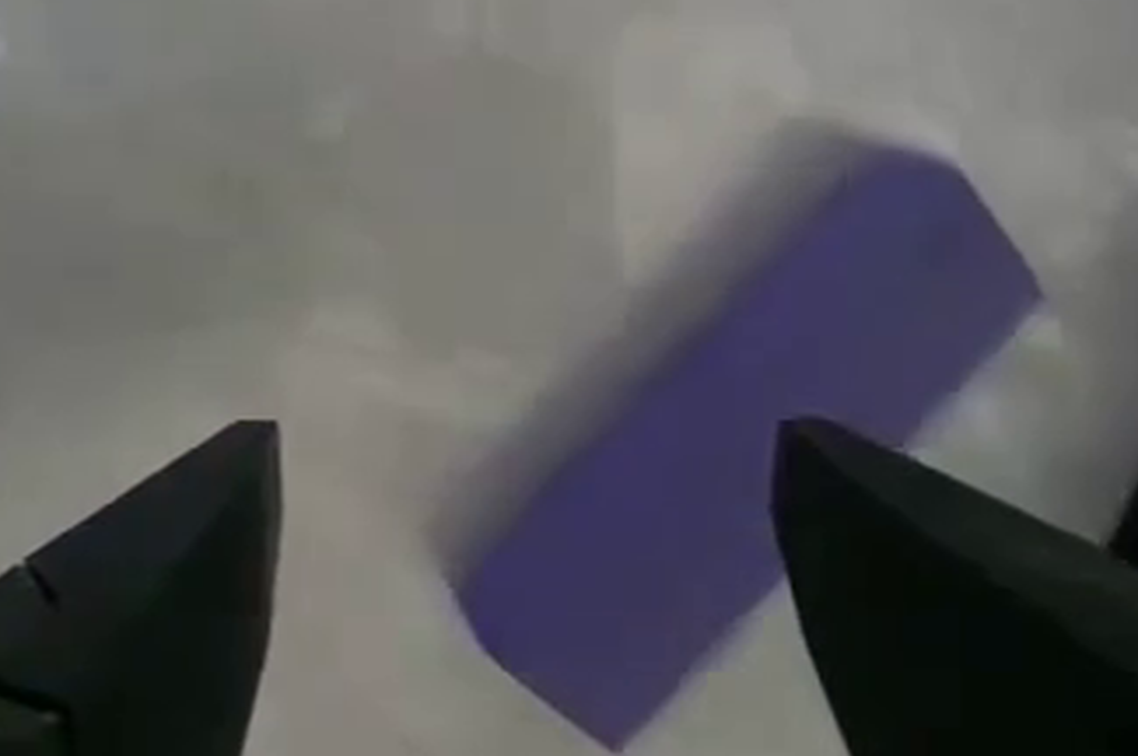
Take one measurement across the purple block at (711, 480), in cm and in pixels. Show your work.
Physical size ≈ 8.2 cm
Opposite edges: (522, 682), (975, 200)
Apparent size = √((975 − 522)² + (682 − 200)²) = 661 px
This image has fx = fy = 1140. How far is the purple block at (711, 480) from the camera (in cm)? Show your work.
Depth = focal length × physical size ÷ apparent size = 1140 × 8.2 ÷ 661 = 14.1 cm
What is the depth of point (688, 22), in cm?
12.6
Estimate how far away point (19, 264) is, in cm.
12.0
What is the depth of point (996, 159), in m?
0.138
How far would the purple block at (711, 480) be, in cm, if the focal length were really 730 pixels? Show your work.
Depth = focal length × physical size ÷ apparent size = 730 × 8.2 ÷ 661 = 9.1 cm
